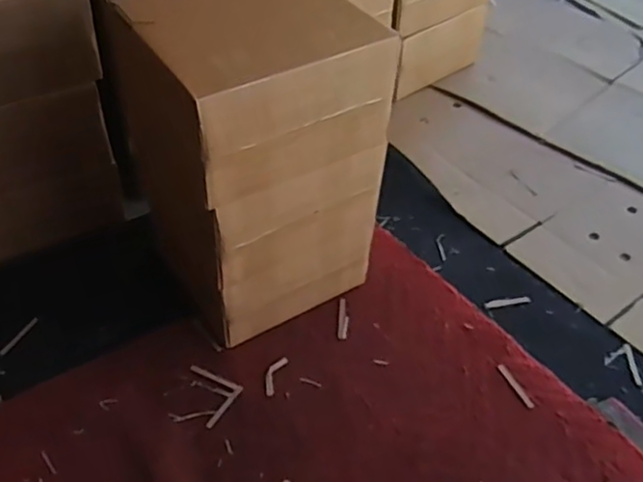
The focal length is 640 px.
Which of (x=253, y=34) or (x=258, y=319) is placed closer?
(x=253, y=34)

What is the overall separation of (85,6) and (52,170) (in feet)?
0.868

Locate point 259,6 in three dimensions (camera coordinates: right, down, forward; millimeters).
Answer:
(-72, -270, 736)

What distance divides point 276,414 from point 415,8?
2.926 feet

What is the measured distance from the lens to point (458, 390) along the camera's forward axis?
911mm

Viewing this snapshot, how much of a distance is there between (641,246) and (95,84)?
93.9 centimetres

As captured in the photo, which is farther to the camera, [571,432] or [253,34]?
[571,432]

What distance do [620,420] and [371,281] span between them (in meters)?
0.384

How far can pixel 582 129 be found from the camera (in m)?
1.555

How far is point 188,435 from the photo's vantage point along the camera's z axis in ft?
2.732

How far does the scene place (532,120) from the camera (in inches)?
63.65

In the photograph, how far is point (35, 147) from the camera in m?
0.943

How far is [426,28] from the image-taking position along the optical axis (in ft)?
4.564

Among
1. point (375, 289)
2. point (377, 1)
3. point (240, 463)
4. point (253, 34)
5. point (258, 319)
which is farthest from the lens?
point (377, 1)

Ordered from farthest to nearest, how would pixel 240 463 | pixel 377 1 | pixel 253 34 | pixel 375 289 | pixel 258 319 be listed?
pixel 377 1 > pixel 375 289 > pixel 258 319 > pixel 240 463 > pixel 253 34

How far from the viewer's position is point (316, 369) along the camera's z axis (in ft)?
3.021

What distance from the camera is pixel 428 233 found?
1.132 m

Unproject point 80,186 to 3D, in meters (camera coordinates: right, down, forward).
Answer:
(-0.396, -0.090, 1.014)

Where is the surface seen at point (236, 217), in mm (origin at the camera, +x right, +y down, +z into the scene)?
(-102, -28, 756)

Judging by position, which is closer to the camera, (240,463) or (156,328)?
(240,463)

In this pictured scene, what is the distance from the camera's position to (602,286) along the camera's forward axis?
1.095 metres

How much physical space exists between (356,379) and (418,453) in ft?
0.430

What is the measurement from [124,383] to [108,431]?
3.15 inches
